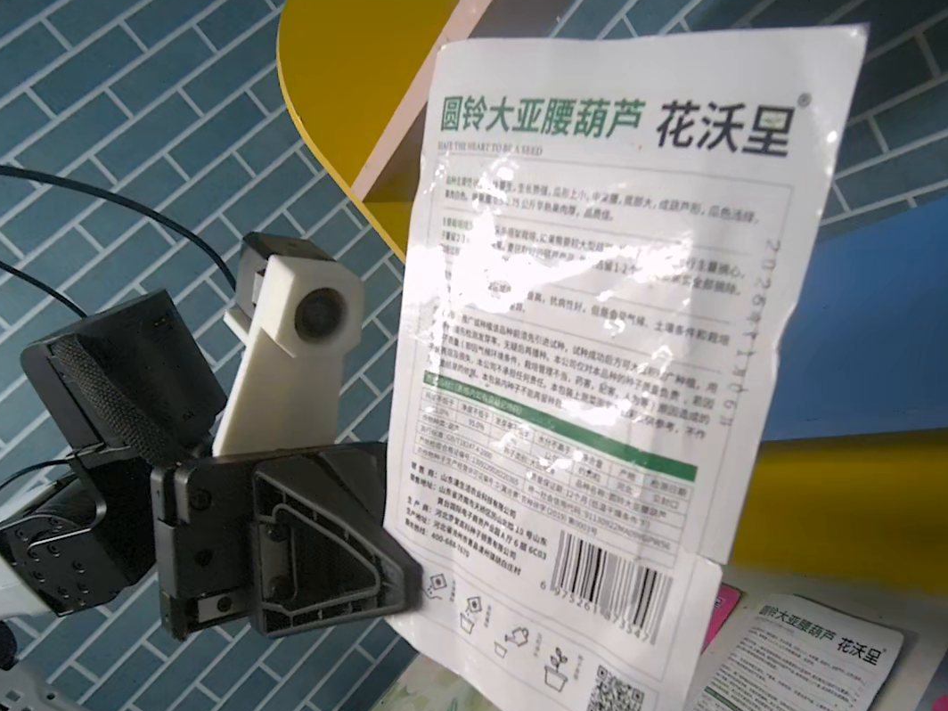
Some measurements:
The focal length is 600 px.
How long is the white packet at 624,167 at its longest point?
1. 12.3 inches
2. 6.5 inches
2. 6.5 inches
